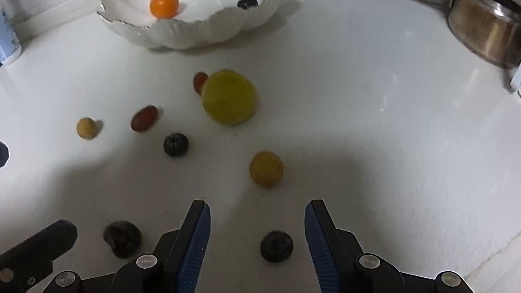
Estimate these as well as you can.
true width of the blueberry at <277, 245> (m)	0.022
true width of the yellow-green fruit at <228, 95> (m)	0.050
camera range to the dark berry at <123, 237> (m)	0.175
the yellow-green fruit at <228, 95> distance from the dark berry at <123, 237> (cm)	13.8
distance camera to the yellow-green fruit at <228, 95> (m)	0.232
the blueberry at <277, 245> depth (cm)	17.6
